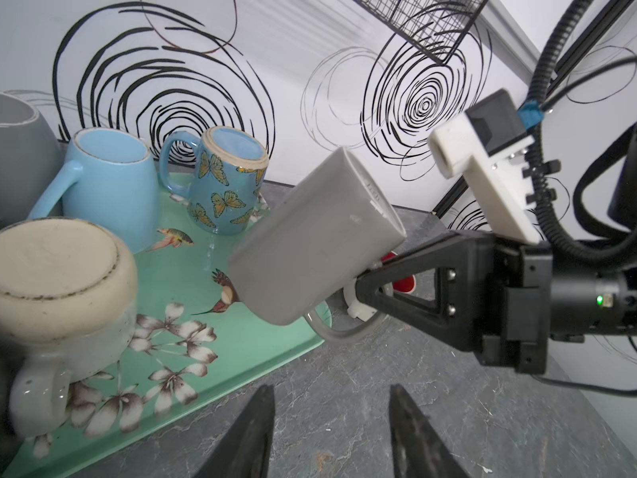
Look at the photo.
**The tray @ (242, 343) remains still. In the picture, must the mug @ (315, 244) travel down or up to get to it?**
Down.

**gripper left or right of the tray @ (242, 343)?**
Right.

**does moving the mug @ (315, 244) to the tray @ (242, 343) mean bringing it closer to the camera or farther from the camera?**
Farther.

